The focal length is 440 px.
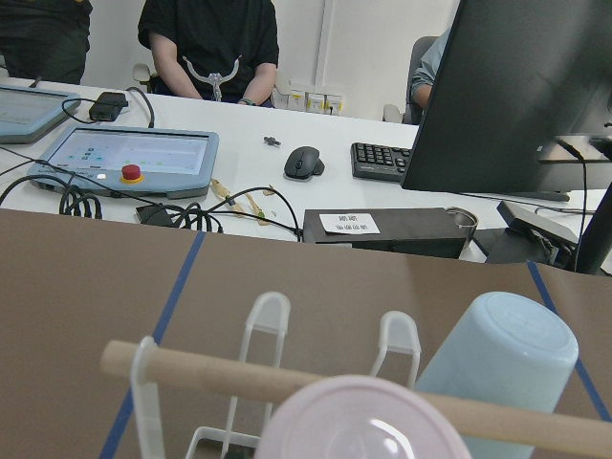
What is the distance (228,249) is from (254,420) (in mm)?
211

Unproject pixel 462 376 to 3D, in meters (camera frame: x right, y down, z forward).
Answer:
(0.084, 0.080, 0.239)

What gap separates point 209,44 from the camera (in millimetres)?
1575

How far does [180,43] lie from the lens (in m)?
1.57

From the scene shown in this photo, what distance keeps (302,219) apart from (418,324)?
35.2 cm

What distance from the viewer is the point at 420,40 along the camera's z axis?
1.63 metres

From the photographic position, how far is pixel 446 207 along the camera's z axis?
0.84 m

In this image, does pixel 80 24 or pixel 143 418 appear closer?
pixel 143 418

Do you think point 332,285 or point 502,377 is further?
point 332,285

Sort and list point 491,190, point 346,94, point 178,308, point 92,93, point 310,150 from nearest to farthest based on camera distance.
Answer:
point 178,308 < point 491,190 < point 310,150 < point 92,93 < point 346,94

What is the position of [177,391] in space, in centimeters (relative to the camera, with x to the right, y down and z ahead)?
(-10.4, 13.2, 35.5)

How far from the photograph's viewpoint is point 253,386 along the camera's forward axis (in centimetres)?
17.3

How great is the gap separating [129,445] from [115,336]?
10.6 cm

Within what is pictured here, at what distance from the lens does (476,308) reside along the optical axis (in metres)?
0.24

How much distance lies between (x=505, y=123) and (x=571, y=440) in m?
0.46

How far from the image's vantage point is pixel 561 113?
0.56 metres

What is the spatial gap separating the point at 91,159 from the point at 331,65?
1.74m

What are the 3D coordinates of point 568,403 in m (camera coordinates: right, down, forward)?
(0.230, 0.154, 0.387)

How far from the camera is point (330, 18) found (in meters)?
2.14

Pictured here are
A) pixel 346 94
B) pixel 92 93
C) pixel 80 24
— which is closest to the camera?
pixel 92 93

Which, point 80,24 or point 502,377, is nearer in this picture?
point 502,377

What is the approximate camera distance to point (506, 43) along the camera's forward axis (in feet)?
1.58

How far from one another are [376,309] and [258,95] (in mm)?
1320
